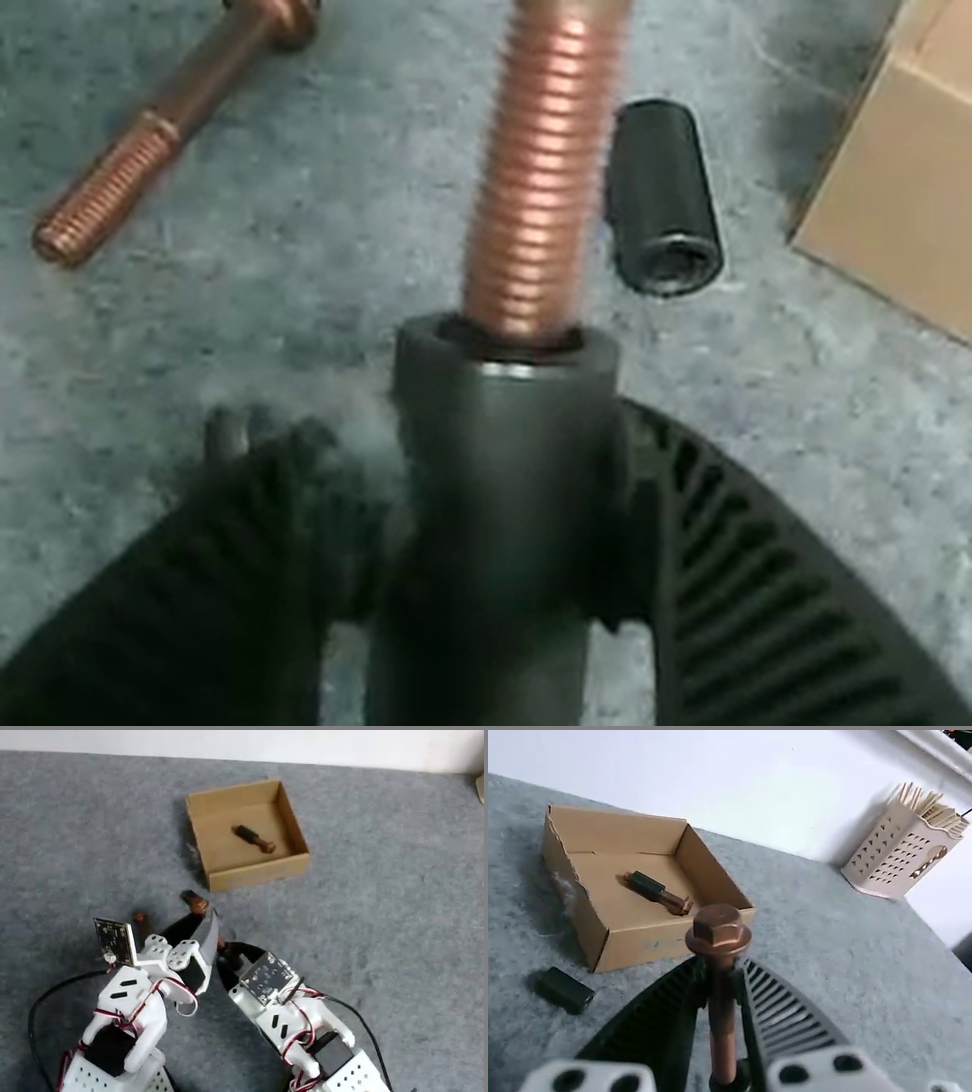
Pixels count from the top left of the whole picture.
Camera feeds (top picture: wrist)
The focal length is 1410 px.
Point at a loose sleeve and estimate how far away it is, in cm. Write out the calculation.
Pixel: (666, 199)
Opposite edges: (637, 101), (674, 295)
Size in pixels = √((674 − 637)² + (295 − 101)²) = 197 px
Actual size ≈ 3.8 cm
Distance from the camera = focal length × actual size ÷ size in pixels = 1410 × 3.8 ÷ 197 = 27.2 cm
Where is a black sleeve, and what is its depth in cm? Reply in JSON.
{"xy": [484, 620], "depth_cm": 11.5}
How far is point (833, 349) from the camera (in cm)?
25.2
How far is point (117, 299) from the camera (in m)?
0.23
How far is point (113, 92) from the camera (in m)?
0.26
